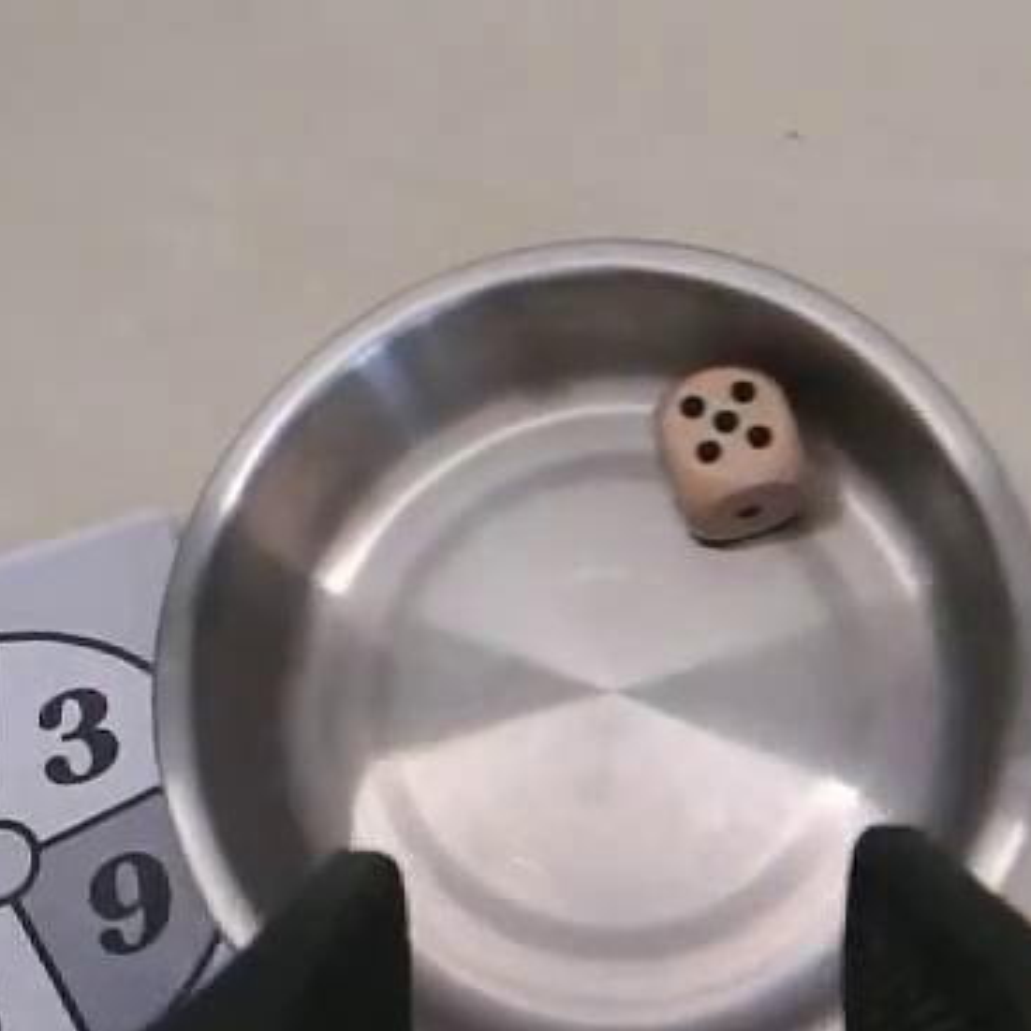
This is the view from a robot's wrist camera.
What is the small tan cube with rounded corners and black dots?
A die
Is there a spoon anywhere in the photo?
No, there is no spoon in the photo.
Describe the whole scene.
A round, shiny metal bowl sits on a pale beige surface with a tan die inside it, showing five dots on top. To the left, partly covered by the bowl, is a printed sheet with the numbers 3 and 9 in sections of a wheel. Two black gripper fingers reach in from the bottom edge.
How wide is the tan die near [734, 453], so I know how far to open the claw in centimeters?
Close to 3.0 cm.
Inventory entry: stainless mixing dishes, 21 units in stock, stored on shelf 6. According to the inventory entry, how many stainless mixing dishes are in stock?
There are 21 units in stock.
